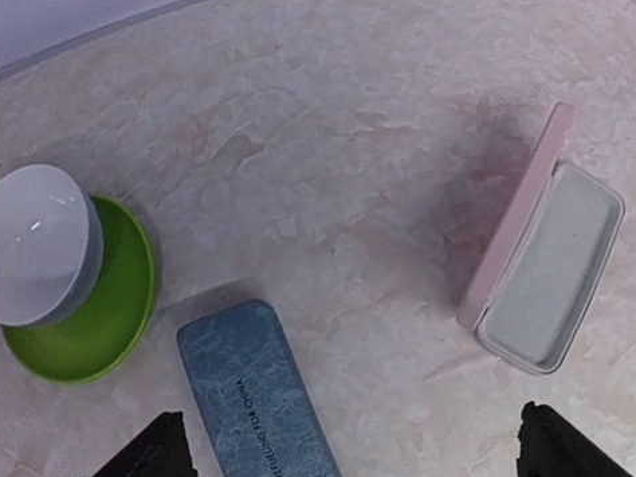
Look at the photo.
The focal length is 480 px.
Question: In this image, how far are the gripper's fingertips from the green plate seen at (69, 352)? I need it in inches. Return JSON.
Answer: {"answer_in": 12.0}

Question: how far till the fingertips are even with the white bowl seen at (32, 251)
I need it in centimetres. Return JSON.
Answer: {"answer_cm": 20.5}

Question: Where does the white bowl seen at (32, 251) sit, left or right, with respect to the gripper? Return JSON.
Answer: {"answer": "left"}

